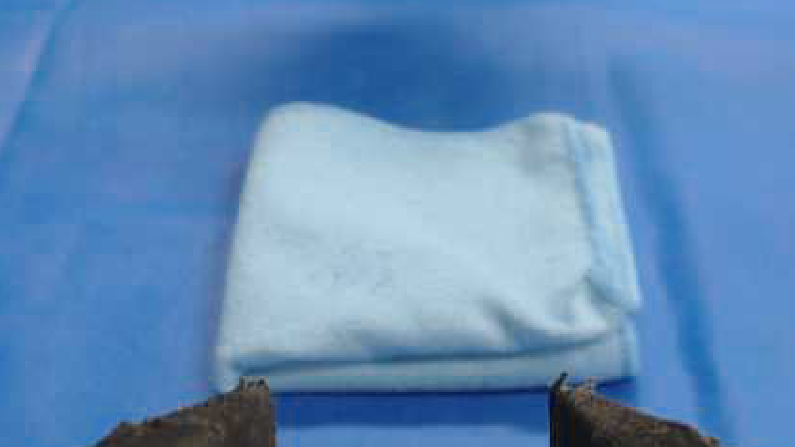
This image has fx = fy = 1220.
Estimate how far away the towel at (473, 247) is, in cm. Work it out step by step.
Physical size ≈ 14.5 cm
Edge pixels: (232, 247), (629, 247)
Size in the image = 629 − 232 = 397 px
Distance from the camera = focal length × physical size / size in the image = 1220 × 14.5 / 397 = 44.6 cm
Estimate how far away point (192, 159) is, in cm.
52.2
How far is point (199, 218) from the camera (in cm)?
49.0
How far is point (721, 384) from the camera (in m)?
0.41
